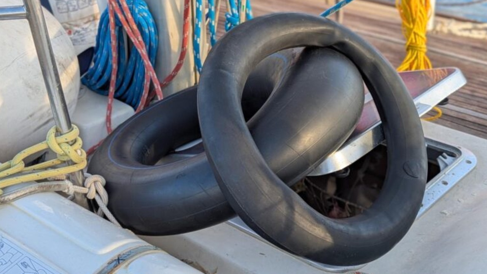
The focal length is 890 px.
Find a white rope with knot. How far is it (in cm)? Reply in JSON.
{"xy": [94, 193], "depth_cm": 177.9}
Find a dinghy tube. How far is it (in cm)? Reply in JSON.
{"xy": [269, 128], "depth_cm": 168.2}
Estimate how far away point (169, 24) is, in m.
2.170
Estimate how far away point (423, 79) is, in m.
2.255
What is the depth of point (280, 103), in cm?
172.7
